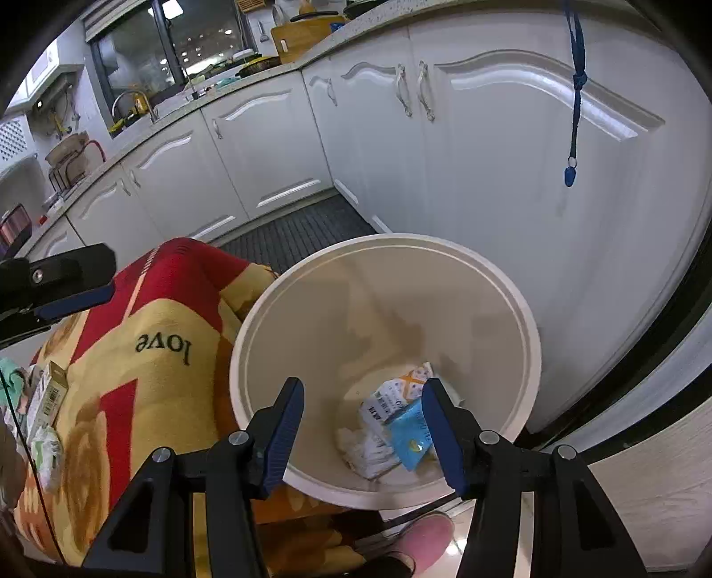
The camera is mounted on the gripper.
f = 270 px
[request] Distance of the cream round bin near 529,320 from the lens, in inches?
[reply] 7.6 inches.
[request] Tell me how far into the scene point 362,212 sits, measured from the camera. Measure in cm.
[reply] 105.2 centimetres.
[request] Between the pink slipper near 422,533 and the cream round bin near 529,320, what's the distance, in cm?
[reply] 45.6 centimetres.
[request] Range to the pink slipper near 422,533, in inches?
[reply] 15.3 inches.
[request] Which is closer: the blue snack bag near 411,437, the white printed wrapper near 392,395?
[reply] The blue snack bag.
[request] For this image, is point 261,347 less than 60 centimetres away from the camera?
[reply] Yep.
